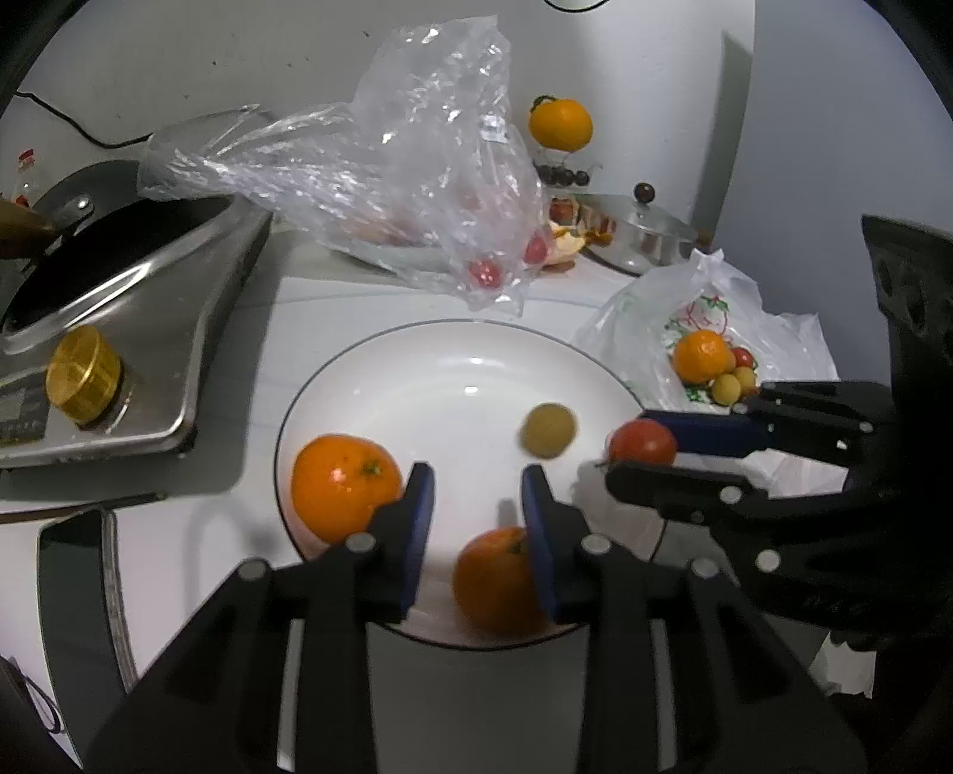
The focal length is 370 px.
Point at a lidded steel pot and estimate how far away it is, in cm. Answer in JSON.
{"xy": [638, 233], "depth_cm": 36.1}
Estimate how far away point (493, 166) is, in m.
0.287
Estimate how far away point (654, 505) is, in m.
0.112
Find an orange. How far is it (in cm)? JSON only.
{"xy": [560, 124], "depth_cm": 41.5}
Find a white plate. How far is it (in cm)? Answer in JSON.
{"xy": [453, 370], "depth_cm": 21.6}
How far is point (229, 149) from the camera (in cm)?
25.3
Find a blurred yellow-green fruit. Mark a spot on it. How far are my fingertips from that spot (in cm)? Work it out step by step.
Where the fingertips would meet: pixel (473, 479), depth ≈ 13.1 cm
Blurred yellow-green fruit: pixel (548, 430), depth ≈ 15.9 cm
Ahead = object depth - fingertip depth = 15.9 - 13.1 = 2.8 cm
Right of the fingertips ≈ 3.3 cm
Down from the fingertips ≈ -1.4 cm
Distance = √(ahead² + right² + down²) = √(2.8² + 3.3² + (-1.4)²) = 4.5 cm
